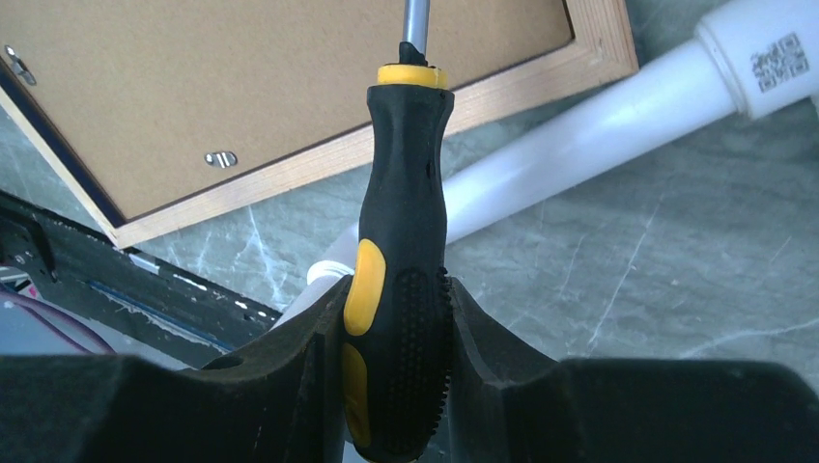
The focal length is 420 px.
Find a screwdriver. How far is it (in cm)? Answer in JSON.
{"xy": [396, 346], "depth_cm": 10.1}
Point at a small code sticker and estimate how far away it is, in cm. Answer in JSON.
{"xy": [780, 63], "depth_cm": 10.4}
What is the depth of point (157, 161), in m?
0.246
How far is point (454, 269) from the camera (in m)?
0.222
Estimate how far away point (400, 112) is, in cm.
9.5
